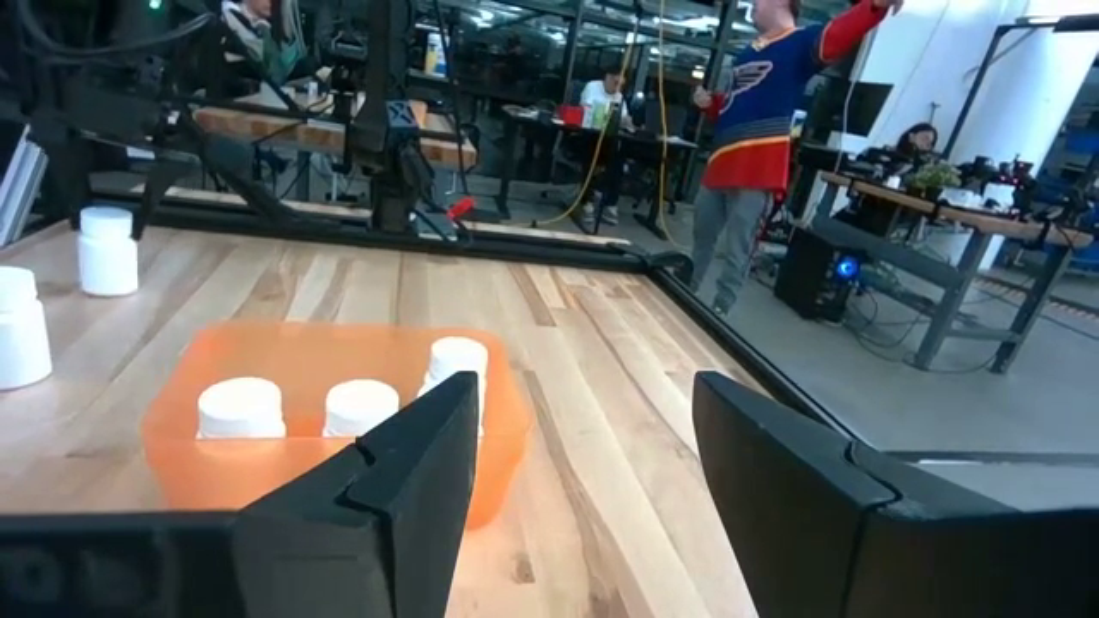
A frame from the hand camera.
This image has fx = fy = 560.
Say the depth of the bottle at (105,242). Measure in millimetres. Answer in JSON.
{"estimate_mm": 469}
How long would the bottle at (105,242) be if I held it up to a ruler? Measure in millimetres. Answer in JSON.
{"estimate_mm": 76}
